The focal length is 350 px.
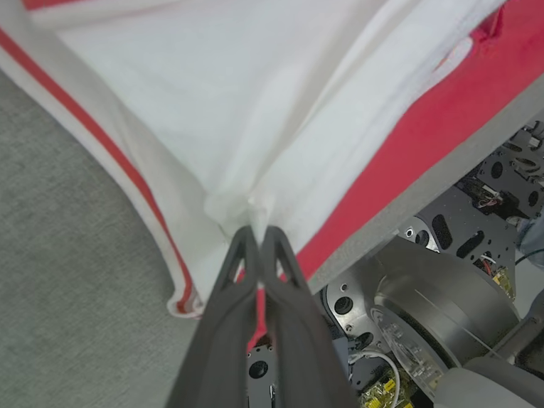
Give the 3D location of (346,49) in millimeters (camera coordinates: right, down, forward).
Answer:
(28, -59, 133)

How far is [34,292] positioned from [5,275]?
0.011 metres

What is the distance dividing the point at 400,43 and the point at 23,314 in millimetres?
177

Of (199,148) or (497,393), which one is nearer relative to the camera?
(199,148)

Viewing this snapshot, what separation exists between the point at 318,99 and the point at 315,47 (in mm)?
19

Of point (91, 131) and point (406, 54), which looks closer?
point (91, 131)

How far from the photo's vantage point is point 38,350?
128 mm

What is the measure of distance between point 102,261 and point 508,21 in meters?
0.218

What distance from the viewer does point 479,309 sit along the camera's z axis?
0.342 meters

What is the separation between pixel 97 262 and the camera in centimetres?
12.6

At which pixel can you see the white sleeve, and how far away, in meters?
[243, 96], 0.123 meters

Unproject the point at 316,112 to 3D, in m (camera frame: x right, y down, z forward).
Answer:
(0.016, -0.035, 0.133)

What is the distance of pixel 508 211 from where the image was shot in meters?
0.483

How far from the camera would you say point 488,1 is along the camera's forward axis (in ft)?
0.498

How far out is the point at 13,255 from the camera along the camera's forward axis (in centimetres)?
11.4

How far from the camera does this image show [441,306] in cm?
35.0

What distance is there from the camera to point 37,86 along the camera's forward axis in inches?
3.98

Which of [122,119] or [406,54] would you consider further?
[406,54]
